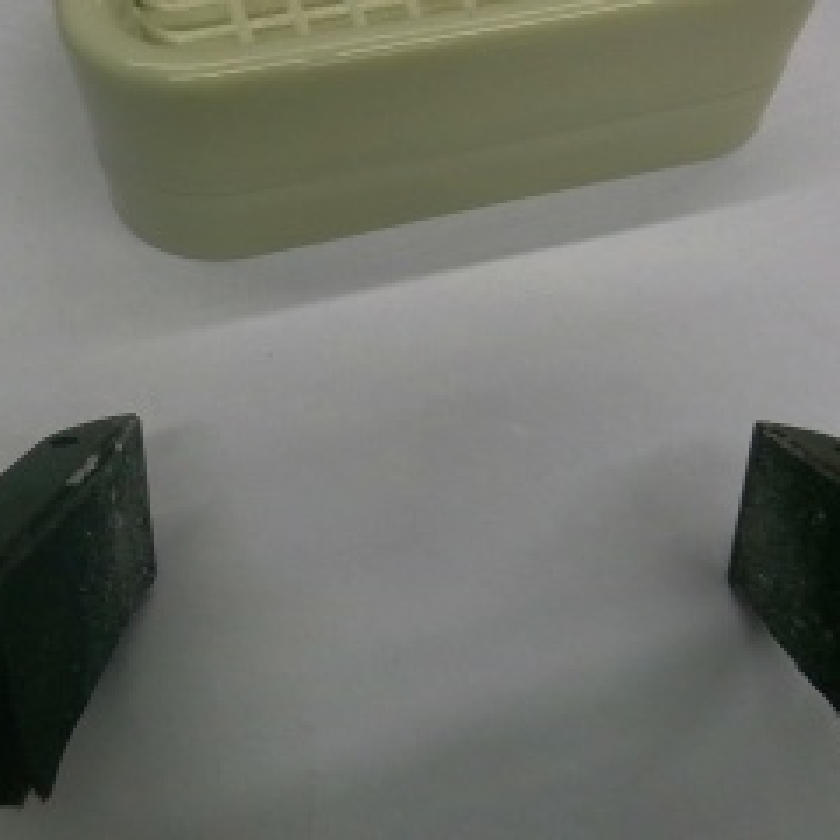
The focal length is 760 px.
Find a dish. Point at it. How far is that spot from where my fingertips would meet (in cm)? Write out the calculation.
Where the fingertips would meet: at (436, 470), depth ≈ 11.4 cm
Dish: at (435, 106), depth ≈ 11.1 cm
Forward = object depth - fingertip depth = 11.1 - 11.4 = -0.3 cm
Right of the fingertips ≈ 0.0 cm
Down from the fingertips ≈ -5.4 cm
Total distance = sqrt(forward^2 + right^2 + down^2) = sqrt((-0.3)^2 + 0.0^2 + (-5.4)^2) = 5.4 cm
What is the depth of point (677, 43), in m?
0.112
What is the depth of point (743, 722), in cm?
9.3
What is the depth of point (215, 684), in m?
0.095
